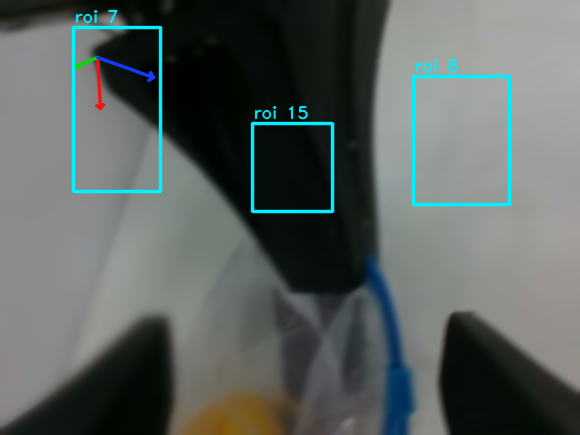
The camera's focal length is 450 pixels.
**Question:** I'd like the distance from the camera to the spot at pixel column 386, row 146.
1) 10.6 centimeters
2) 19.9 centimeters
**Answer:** 2

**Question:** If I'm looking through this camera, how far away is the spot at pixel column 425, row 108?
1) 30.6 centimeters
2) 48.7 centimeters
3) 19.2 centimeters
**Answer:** 3

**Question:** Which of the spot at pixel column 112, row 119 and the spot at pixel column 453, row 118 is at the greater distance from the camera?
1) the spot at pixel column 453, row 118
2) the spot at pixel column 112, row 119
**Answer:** 2

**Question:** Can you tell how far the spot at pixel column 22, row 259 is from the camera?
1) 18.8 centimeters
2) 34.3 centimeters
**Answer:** 2

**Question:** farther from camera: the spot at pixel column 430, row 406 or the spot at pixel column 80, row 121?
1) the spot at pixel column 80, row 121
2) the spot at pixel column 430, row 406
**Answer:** 1

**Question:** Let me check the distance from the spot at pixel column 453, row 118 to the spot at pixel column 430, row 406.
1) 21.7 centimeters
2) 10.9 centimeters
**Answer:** 2

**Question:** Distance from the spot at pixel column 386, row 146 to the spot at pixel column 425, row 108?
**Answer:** 2.3 centimeters

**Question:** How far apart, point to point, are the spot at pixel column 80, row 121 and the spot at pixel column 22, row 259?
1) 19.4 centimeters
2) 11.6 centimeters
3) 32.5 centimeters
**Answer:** 2

